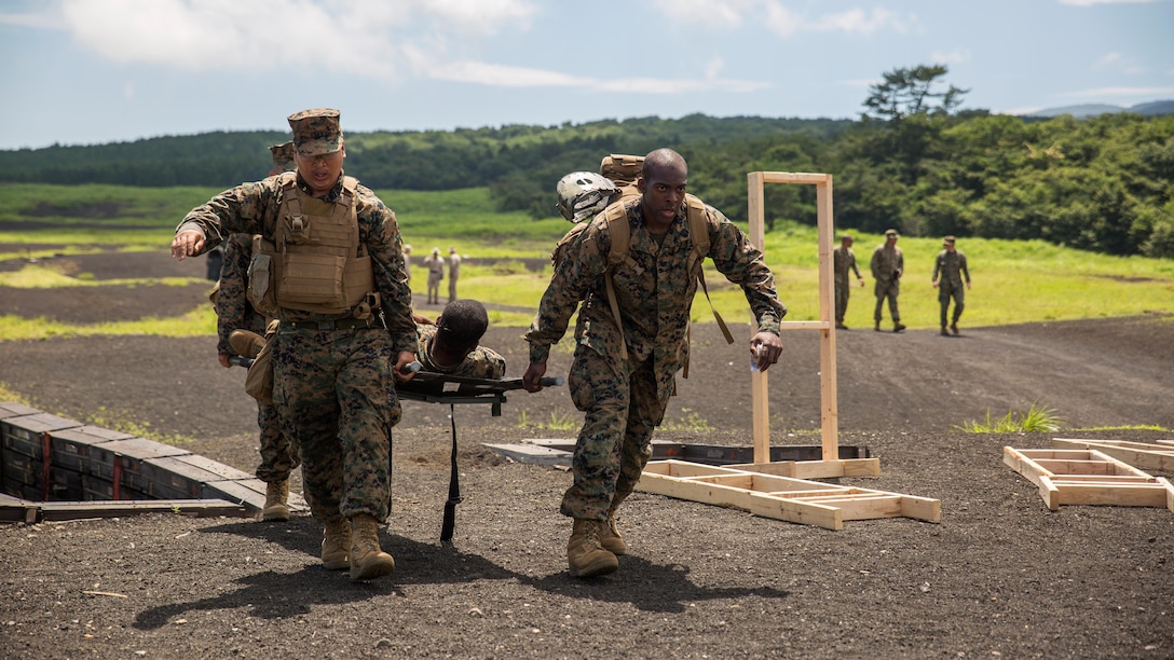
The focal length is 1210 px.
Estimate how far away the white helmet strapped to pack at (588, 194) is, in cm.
705.1
